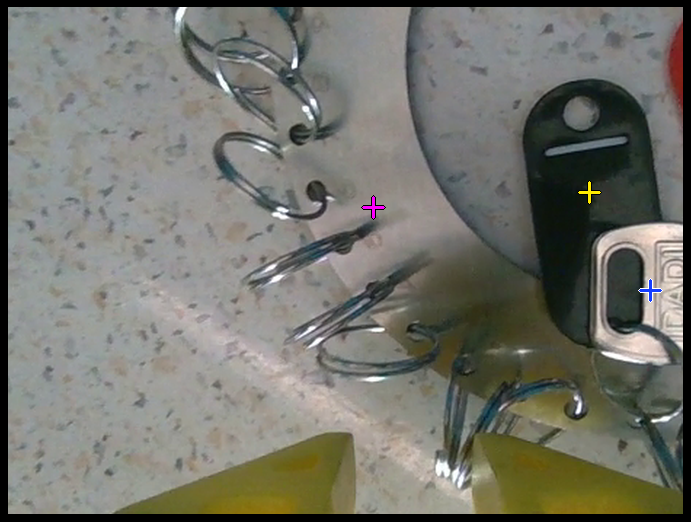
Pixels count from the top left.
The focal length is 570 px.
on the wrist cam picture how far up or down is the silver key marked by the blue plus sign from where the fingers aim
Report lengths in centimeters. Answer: That's 2.2 centimeters up, gripper frame.
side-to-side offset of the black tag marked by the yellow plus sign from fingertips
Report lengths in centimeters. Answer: Just about 3.2 centimeters right.
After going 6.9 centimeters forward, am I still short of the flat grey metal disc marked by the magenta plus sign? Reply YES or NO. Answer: NO
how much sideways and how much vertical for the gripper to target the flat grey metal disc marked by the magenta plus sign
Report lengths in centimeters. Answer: Jog 0.8 centimeters left and 2.9 centimeters up.
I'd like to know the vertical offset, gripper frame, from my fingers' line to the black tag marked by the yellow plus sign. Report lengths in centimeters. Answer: Go 3.6 centimeters up.
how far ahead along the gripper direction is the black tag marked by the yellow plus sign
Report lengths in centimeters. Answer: 2.8 centimeters along the approach axis.
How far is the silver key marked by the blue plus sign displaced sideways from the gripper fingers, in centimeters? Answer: Probably 4.2 centimeters right.
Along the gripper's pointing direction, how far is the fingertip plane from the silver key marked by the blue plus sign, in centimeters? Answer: 1.8 centimeters or so.
